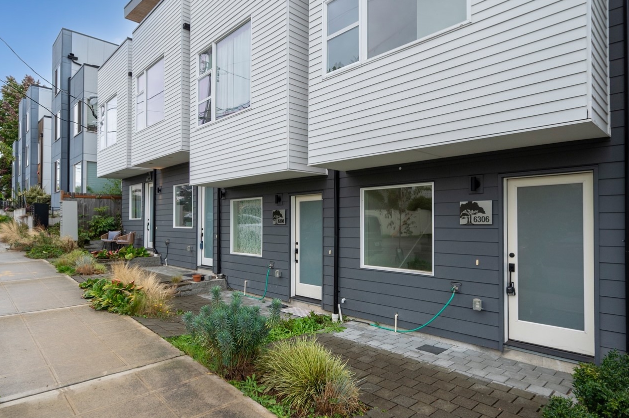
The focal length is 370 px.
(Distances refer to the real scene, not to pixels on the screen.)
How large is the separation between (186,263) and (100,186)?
30.5ft

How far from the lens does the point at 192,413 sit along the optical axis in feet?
10.3

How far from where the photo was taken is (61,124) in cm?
1905

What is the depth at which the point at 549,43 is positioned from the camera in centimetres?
375

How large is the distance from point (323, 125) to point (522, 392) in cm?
431

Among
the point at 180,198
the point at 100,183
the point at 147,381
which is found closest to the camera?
the point at 147,381

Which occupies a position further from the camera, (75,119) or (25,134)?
(25,134)

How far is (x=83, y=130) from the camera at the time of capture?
1654 cm

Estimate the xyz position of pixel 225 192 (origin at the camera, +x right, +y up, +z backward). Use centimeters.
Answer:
(-224, 41, -911)

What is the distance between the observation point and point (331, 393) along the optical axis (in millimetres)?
3256

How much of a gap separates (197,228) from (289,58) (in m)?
5.58

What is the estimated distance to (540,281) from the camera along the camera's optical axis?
4.41 metres

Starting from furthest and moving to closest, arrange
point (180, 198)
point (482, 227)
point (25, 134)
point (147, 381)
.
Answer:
1. point (25, 134)
2. point (180, 198)
3. point (482, 227)
4. point (147, 381)

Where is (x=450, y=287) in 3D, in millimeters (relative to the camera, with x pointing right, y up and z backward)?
(1821, -1061, -5008)

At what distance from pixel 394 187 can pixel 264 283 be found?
366cm

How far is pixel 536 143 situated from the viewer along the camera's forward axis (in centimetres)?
432

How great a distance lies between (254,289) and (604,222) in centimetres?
627

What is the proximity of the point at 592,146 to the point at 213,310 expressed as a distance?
4525mm

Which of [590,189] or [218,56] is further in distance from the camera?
[218,56]

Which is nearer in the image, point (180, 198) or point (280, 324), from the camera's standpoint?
point (280, 324)

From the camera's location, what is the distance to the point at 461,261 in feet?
16.1

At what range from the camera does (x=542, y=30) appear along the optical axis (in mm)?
3798

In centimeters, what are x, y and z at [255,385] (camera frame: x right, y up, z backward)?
(-60, -179, -367)
